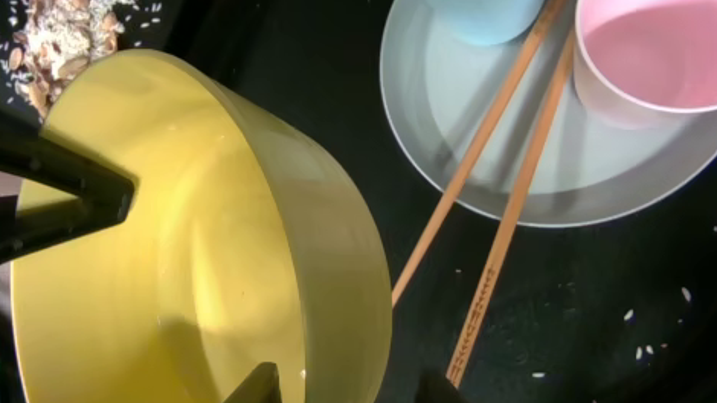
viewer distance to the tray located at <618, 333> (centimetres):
26.5
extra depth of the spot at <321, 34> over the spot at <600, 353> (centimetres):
6.1
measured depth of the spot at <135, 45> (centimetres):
37.1
